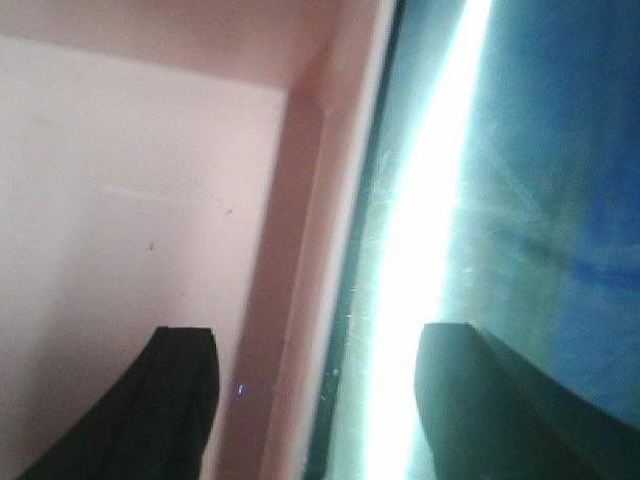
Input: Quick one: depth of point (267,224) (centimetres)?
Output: About 25.1 centimetres
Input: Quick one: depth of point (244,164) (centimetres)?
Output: About 25.3 centimetres
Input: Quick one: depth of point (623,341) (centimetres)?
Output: About 25.7 centimetres
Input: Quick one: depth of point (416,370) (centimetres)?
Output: About 12.2 centimetres
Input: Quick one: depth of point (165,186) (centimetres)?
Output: About 24.9 centimetres
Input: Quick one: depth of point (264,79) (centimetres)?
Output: About 24.1 centimetres
